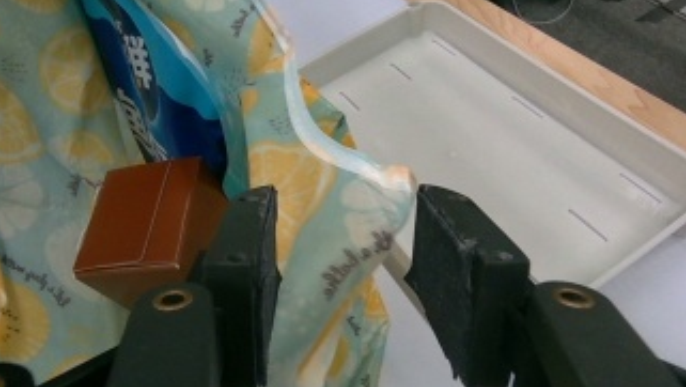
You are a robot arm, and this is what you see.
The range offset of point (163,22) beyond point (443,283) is 88 mm.
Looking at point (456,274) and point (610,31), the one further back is point (610,31).
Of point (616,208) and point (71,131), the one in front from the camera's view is point (71,131).
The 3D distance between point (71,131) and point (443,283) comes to 197 mm.
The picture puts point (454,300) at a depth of 85 mm.
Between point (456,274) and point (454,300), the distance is 6 mm.
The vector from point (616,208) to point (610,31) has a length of 1399 mm.
